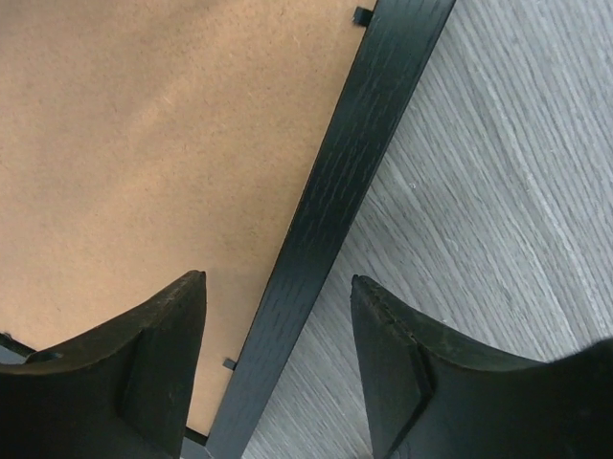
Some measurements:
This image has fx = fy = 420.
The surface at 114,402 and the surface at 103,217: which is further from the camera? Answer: the surface at 103,217
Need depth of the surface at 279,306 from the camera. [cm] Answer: 15.6cm
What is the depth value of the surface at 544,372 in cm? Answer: 4.3cm
